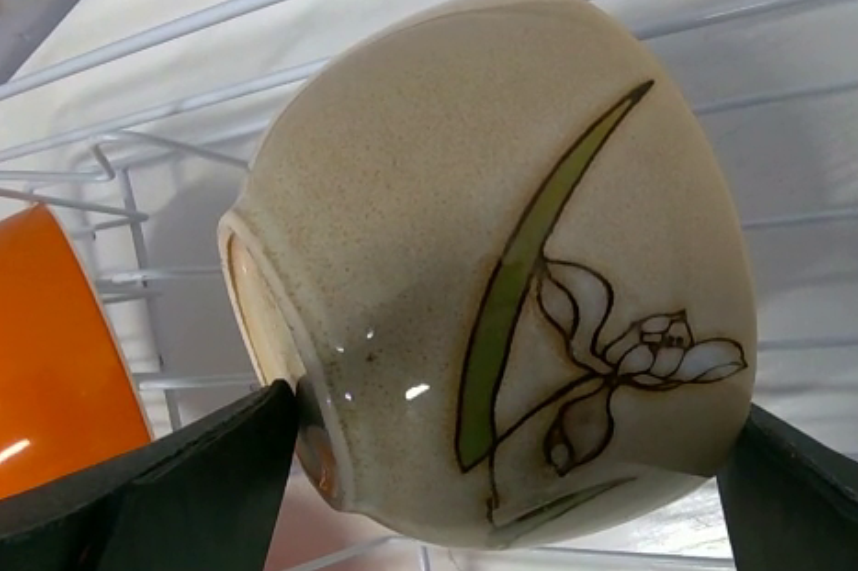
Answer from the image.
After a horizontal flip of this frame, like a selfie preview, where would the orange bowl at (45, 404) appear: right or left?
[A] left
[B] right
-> B
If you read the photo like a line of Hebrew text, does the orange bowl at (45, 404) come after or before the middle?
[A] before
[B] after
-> B
